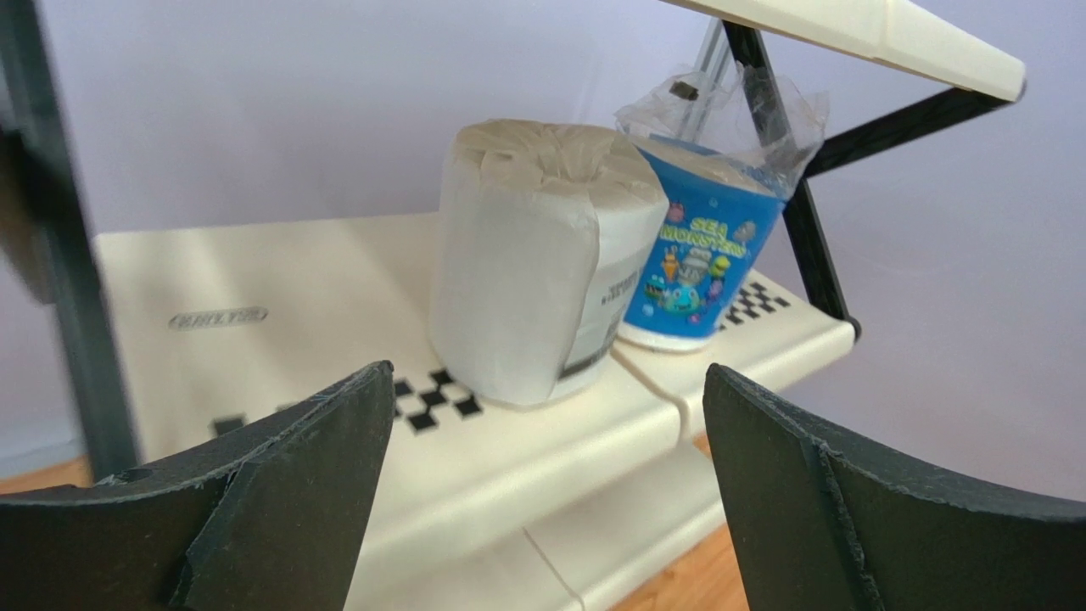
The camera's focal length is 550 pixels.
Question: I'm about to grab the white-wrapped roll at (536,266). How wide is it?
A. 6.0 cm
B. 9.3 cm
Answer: B

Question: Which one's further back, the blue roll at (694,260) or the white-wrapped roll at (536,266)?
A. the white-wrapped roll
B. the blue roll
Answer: B

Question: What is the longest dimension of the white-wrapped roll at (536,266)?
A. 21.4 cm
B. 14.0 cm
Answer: B

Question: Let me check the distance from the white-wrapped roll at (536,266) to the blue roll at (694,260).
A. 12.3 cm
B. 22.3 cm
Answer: A

